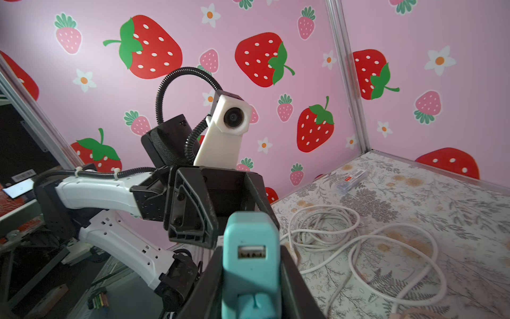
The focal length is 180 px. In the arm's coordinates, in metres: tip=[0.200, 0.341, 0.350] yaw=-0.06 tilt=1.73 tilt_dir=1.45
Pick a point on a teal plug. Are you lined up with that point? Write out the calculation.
Teal plug: at (252, 290)
Where the gripper would land if it went straight down: (249, 257)
Gap right in the image ≈ 0.003 m
Gap up in the image ≈ -0.020 m
Image right, in the arm's axes = (cos(yaw), sin(yaw)) = (cos(-0.06), sin(-0.06)) = (0.998, -0.060)
Image up, in the arm's axes = (-sin(yaw), cos(yaw)) = (0.060, 0.998)
Move = gap right · image right + gap up · image up = 0.003 · (0.998, -0.060) + (-0.020) · (0.060, 0.998) = (0.002, -0.020) m
New position = tip + move = (0.200, 0.341) + (0.002, -0.020) = (0.202, 0.321) m
Distance to move = √(0.002² + (-0.020)²) = 0.02010 m
Lined up (within 0.02 m)? 0.02010 ≥ 0.02, so no
